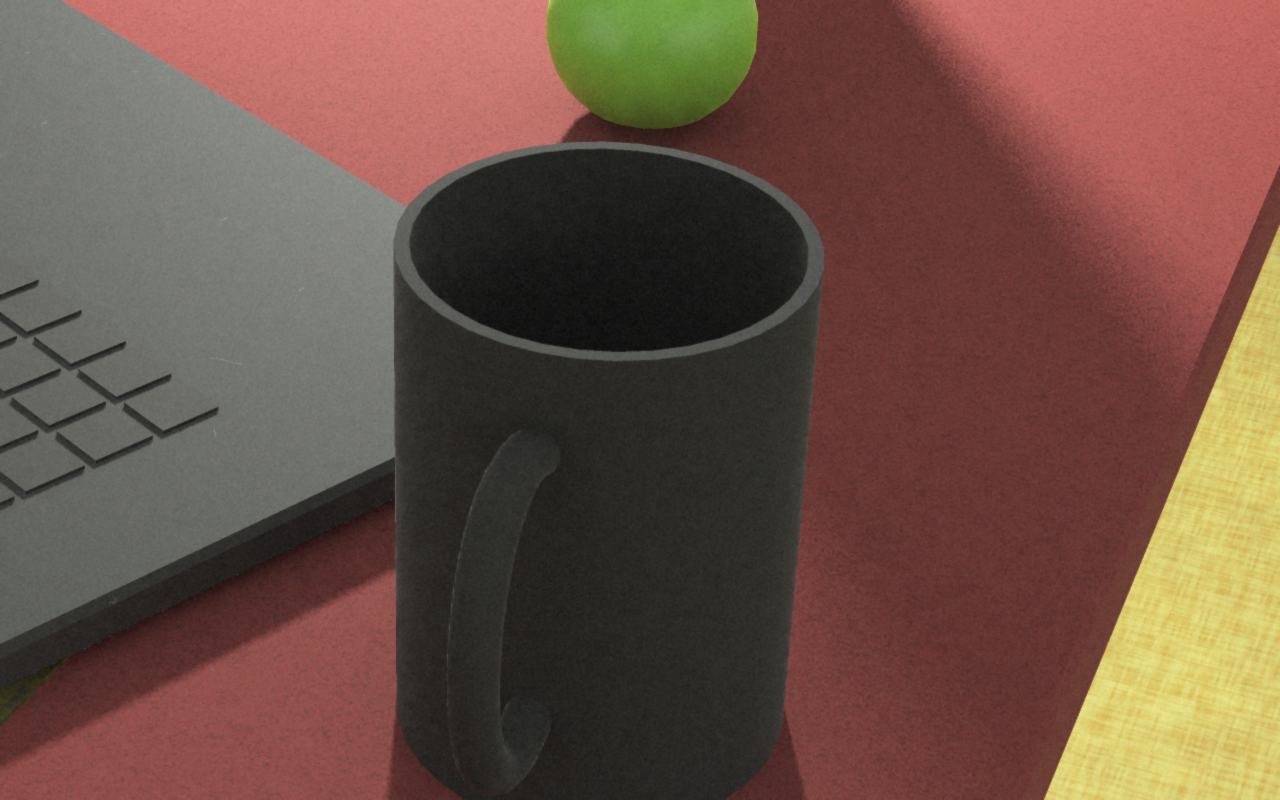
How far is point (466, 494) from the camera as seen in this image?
54.3cm

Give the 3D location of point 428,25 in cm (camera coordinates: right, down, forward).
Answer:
(-6.6, -11.7, 88.4)

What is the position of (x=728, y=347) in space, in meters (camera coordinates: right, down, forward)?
(0.016, -0.010, 0.522)

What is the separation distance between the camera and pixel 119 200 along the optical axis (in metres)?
0.76

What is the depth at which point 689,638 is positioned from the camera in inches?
21.92

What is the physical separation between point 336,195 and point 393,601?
0.537 ft

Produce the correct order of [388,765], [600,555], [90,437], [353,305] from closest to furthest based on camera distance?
[600,555]
[388,765]
[90,437]
[353,305]

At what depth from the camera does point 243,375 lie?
69.1 centimetres

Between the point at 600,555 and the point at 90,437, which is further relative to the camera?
the point at 90,437

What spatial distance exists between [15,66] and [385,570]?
0.823 ft

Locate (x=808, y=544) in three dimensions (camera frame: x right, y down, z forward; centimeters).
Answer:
(3.9, 3.4, 66.5)

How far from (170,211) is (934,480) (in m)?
0.22

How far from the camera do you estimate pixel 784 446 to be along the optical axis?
21.66 inches

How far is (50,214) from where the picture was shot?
75.2 centimetres

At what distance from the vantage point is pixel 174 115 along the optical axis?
2.626 feet

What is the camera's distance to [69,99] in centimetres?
80.6

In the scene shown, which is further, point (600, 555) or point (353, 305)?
point (353, 305)

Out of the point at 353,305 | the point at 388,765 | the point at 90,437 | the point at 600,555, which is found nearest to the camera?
the point at 600,555

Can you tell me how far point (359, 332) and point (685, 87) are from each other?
145 mm

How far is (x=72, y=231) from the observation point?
74.5 cm

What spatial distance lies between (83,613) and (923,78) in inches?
14.12

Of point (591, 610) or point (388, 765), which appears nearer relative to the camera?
point (591, 610)

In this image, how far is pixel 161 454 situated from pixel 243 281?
7.9 cm
